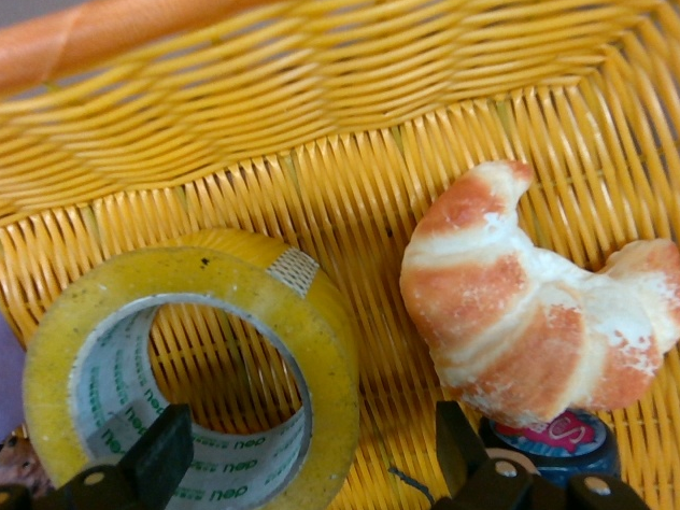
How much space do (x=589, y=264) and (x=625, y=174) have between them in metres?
0.036

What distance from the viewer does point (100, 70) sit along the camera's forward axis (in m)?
0.109

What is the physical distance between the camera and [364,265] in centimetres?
17.2

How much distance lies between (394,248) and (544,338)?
0.066m

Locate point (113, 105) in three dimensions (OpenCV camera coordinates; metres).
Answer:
(-0.067, -0.044, 0.122)

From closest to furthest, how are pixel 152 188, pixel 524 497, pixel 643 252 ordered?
pixel 524 497, pixel 643 252, pixel 152 188

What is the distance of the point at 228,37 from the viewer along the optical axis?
0.109 m

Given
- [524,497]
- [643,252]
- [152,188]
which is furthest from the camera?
[152,188]

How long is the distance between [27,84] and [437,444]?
0.165 metres

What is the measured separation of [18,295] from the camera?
180 mm

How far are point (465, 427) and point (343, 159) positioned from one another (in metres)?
0.106

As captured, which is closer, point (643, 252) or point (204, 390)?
point (643, 252)

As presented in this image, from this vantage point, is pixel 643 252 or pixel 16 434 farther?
pixel 16 434

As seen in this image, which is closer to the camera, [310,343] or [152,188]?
[310,343]

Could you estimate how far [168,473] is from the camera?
130mm

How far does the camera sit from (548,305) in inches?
5.18

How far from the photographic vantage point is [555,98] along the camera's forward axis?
0.158 meters

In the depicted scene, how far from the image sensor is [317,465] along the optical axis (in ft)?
0.450

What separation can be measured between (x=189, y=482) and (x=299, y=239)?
104 mm

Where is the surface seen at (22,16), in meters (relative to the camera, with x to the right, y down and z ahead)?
(-0.126, -0.094, 0.165)

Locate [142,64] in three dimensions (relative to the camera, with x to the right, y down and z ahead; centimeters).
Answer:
(-5.3, -5.1, 11.1)

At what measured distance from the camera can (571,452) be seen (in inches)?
5.69

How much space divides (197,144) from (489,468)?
0.451 feet
